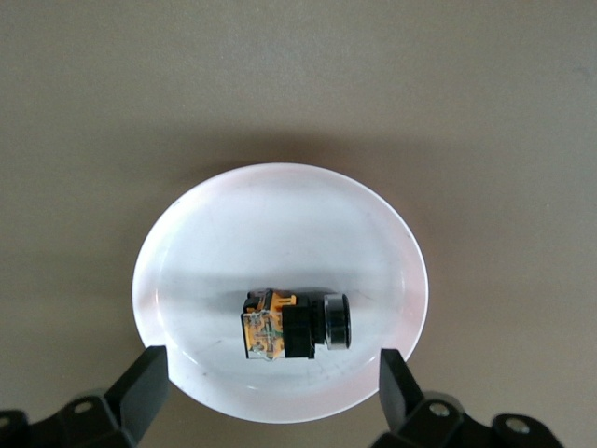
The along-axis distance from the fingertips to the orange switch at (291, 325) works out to 5.4 cm.
